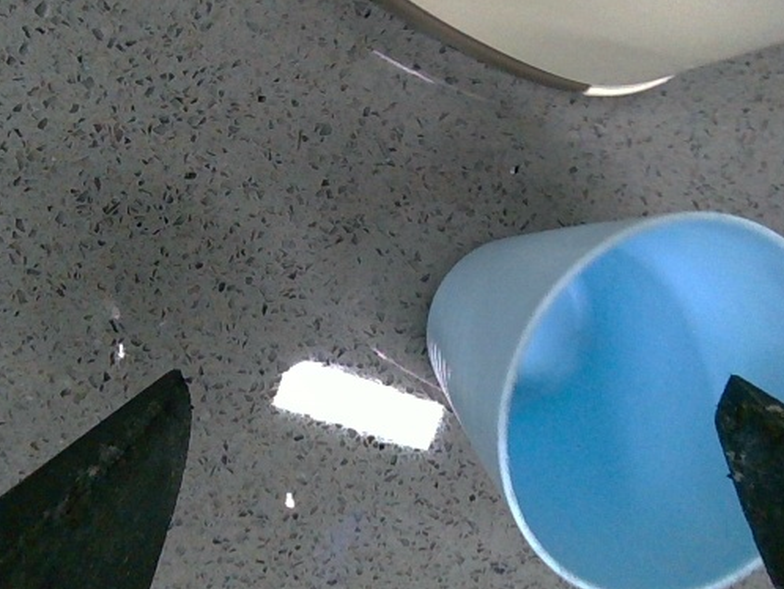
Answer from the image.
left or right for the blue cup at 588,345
Right.
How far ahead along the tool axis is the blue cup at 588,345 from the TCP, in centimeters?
8.0 cm.
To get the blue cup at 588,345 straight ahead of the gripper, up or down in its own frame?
Down.
